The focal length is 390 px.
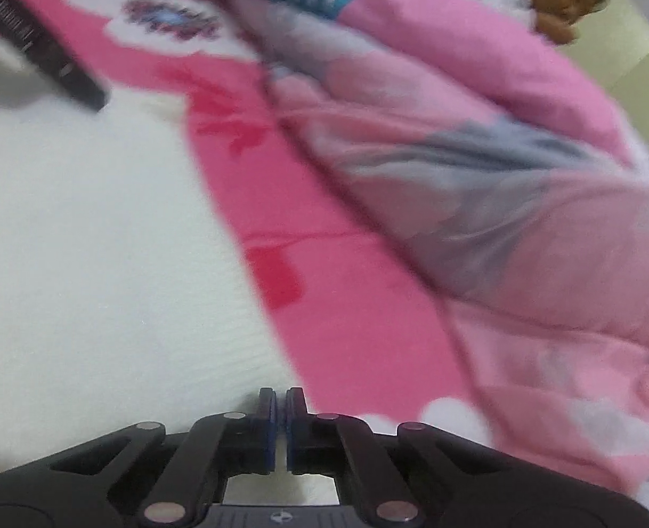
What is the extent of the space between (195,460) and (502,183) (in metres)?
0.290

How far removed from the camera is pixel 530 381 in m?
0.281

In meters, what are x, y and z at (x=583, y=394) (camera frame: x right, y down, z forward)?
(0.209, 0.095, 0.254)

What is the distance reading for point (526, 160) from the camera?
286mm

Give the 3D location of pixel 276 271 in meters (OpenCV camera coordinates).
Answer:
(-0.031, 0.005, 0.254)

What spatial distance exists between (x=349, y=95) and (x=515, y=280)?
0.738ft

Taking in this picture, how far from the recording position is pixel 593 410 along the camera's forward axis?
0.788 ft

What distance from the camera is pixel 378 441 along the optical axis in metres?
0.087

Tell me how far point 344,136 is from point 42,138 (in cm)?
23.7

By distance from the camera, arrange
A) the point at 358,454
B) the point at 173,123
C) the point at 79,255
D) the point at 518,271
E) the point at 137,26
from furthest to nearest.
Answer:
the point at 137,26 > the point at 518,271 > the point at 173,123 > the point at 79,255 > the point at 358,454

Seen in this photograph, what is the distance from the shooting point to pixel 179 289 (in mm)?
165

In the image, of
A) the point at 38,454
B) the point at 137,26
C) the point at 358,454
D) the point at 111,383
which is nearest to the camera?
the point at 358,454

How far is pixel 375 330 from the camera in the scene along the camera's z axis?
28.0 cm

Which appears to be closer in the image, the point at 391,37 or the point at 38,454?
the point at 38,454

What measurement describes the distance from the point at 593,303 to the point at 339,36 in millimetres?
350

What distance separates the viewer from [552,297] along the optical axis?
0.960 ft

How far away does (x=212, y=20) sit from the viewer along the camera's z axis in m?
0.448

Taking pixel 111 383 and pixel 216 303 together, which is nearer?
pixel 111 383

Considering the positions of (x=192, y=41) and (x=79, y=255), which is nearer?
(x=79, y=255)

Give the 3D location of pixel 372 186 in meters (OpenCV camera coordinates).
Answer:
(0.041, -0.065, 0.327)

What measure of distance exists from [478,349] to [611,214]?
165 millimetres

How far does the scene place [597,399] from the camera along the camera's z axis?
250 millimetres

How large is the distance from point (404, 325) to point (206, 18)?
0.453 m
